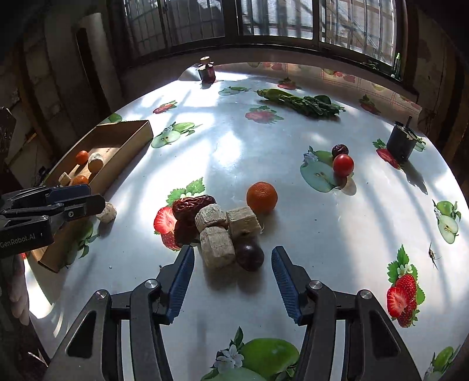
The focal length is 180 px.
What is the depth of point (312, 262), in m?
0.145
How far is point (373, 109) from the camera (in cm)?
35.3
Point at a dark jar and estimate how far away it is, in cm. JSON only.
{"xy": [207, 72], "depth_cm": 50.9}
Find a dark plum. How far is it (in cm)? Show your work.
Pixel: (249, 252)
Endpoints: (247, 237), (251, 271)
Apparent span = sqrt((251 - 247)^2 + (271 - 237)^2) = 34 px
True span ≈ 2.8 cm
Distance = focal length * true span / apparent span = 180 * 2.8 / 34 = 14.8 cm
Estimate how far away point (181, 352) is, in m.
0.104
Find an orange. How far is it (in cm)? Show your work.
Pixel: (261, 197)
Endpoints: (250, 186), (273, 209)
Apparent span = sqrt((273 - 250)^2 + (209 - 186)^2) = 33 px
True span ≈ 3.2 cm
Distance = focal length * true span / apparent span = 180 * 3.2 / 33 = 17.5 cm
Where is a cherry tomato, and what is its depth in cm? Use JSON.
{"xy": [343, 165], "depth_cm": 19.0}
